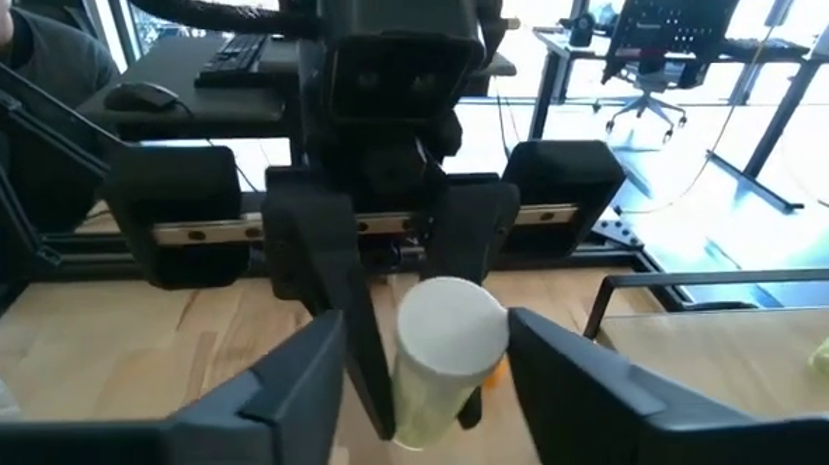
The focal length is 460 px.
Q: Compute the depth of the white cap at (450, 329) in camera coordinates.
A. 72 millimeters B. 35 millimeters C. 103 millimeters D. 50 millimeters
A: C. 103 millimeters
Q: How much left-right adjustment before the fingers are lined up with the white cap at (450, 329)?
A: 4 millimeters right
